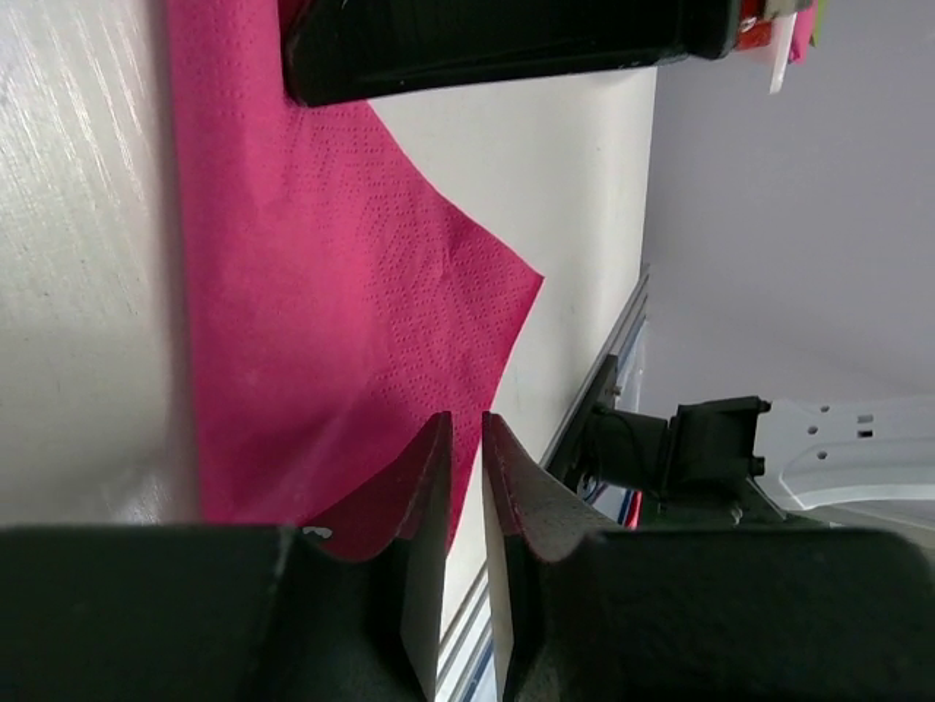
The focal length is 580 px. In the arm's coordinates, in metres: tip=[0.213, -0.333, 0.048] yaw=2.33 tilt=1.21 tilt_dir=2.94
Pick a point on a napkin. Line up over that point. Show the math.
Napkin: at (322, 293)
Going straight down, the gripper lands at: (354, 404)
Gap right in the picture ~ -0.010 m
Gap up in the picture ~ 0.034 m
Picture right, in the arm's axes = (cos(yaw), sin(yaw)) = (cos(2.33), sin(2.33)) = (-0.688, 0.725)
Picture up, in the arm's axes = (-sin(yaw), cos(yaw)) = (-0.725, -0.688)
Move = gap right * picture right + gap up * picture up = -0.010 * (-0.688, 0.725) + 0.034 * (-0.725, -0.688) = (-0.018, -0.031) m
Goal = tip + move = (0.213, -0.333) + (-0.018, -0.031) = (0.195, -0.364) m
Length of the move = sqrt((-0.018)**2 + (-0.031)**2) = 0.036 m
Lined up to begin with (within 0.02 m)? 0.036 >= 0.02, so no
